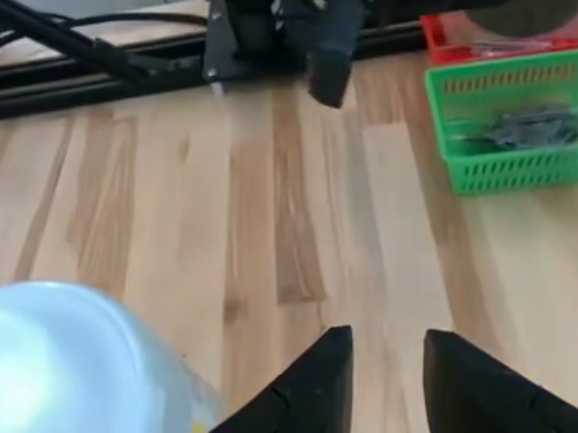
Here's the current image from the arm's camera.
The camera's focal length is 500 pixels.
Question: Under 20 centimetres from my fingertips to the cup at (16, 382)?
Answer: yes

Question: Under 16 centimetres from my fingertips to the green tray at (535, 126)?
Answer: no

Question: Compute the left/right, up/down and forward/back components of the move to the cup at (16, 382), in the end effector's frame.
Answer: left 10.9 centimetres, down 3.2 centimetres, forward 3.2 centimetres

